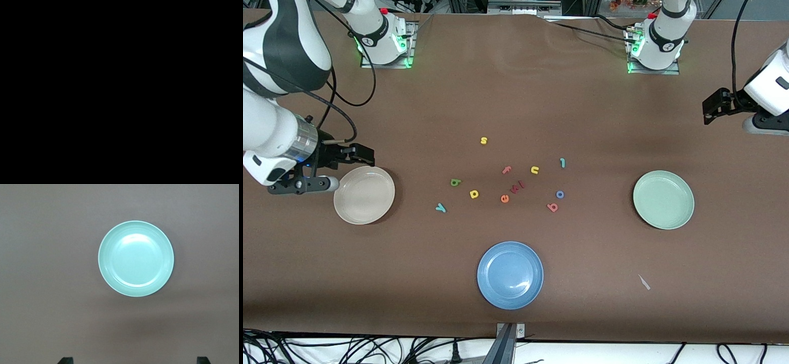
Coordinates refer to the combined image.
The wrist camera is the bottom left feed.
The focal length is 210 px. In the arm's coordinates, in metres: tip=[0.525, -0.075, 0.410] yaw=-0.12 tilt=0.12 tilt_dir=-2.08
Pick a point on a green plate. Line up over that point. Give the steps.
Green plate: at (136, 258)
Going straight down, the gripper lands at: (152, 274)
Gap right in the picture ≈ -0.041 m
Gap up in the picture ≈ 0.043 m
Picture right, in the arm's axes = (cos(yaw), sin(yaw)) = (cos(-0.12), sin(-0.12)) = (0.993, -0.120)
Picture up, in the arm's axes = (-sin(yaw), cos(yaw)) = (0.120, 0.993)
Move = gap right × picture right + gap up × picture up = -0.041 × (0.993, -0.120) + 0.043 × (0.120, 0.993) = (-0.036, 0.048) m
Goal = tip + move = (0.525, -0.075) + (-0.036, 0.048) = (0.489, -0.027) m
Distance to move = √((-0.036)² + 0.048²) = 0.060 m
Lined up already (within 0.02 m)? 0.060 ≥ 0.02, so no
